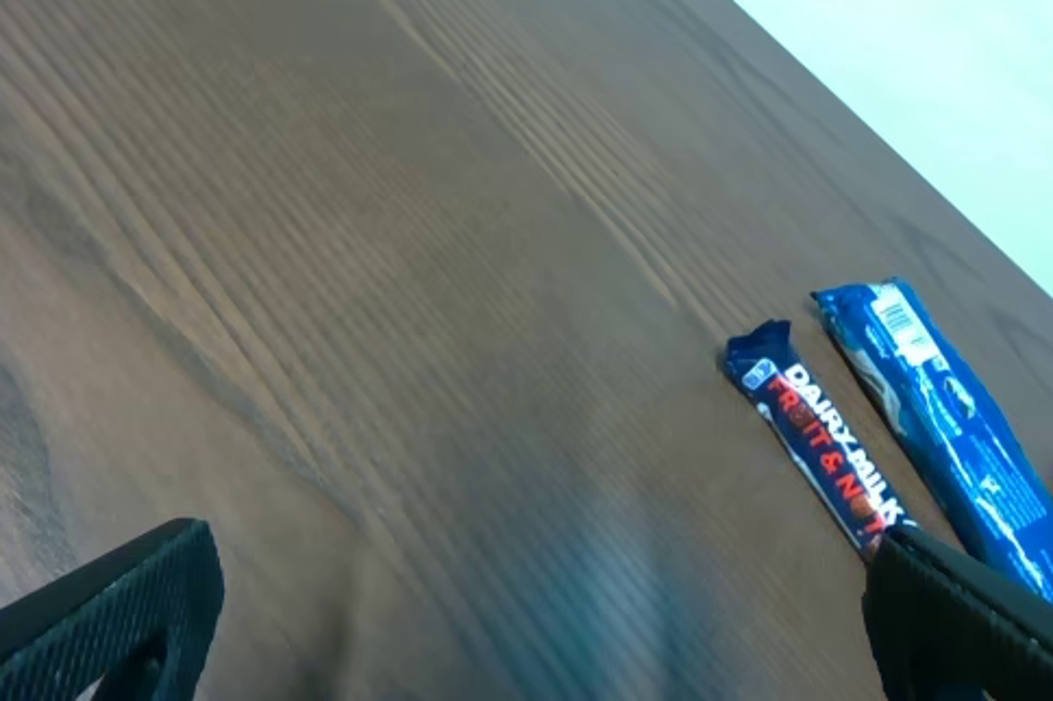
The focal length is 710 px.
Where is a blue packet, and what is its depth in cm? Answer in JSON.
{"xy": [927, 392], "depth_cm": 33.2}
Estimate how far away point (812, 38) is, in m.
0.583
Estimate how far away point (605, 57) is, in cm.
44.2
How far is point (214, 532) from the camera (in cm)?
19.5
